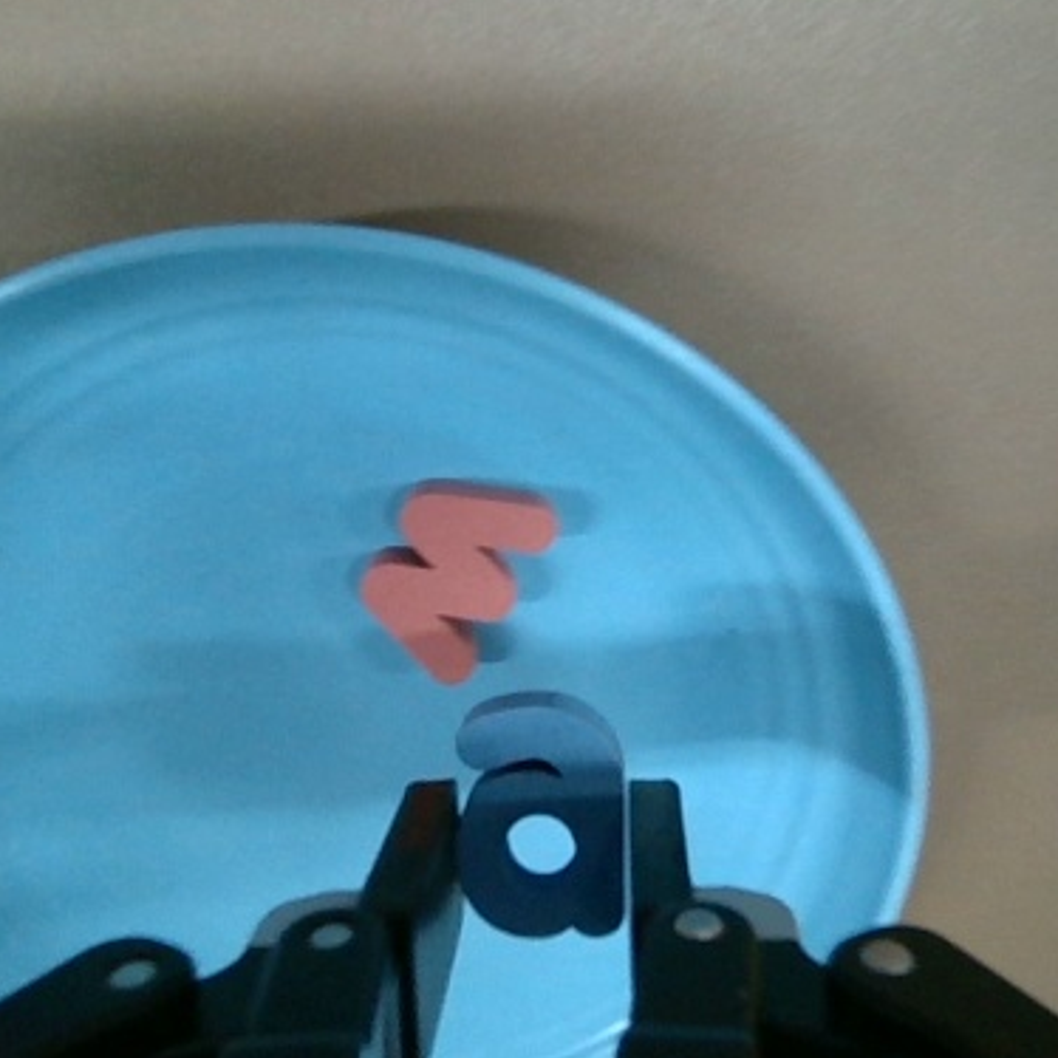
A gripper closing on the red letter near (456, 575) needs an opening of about 2.2 centimeters.
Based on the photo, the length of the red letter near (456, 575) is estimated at 3.1 centimeters.
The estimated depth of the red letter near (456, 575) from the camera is 17.7 centimeters.
